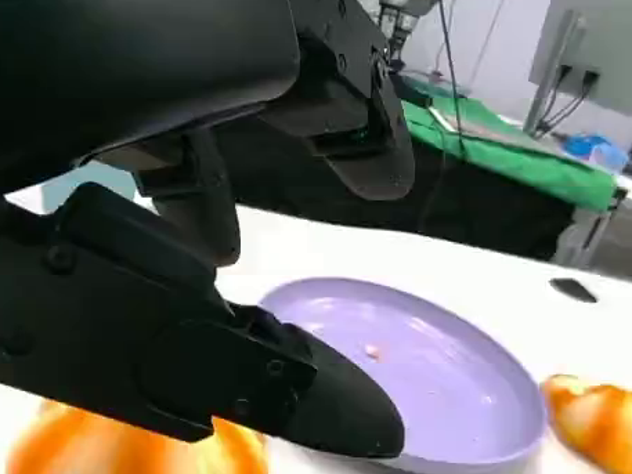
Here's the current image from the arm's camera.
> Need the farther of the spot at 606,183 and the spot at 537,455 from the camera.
The spot at 606,183 is more distant.
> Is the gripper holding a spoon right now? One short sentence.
No, there's no spoon in the gripper.
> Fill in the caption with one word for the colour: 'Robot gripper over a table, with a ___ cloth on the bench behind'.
green
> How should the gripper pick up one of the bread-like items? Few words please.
Gently, with a light squeeze
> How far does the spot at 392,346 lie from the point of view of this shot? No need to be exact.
The camera is 0.41 m from the spot at 392,346.
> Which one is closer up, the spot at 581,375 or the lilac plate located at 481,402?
The lilac plate located at 481,402 is nearer.
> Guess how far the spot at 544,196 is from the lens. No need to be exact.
I'd estimate 0.99 m.
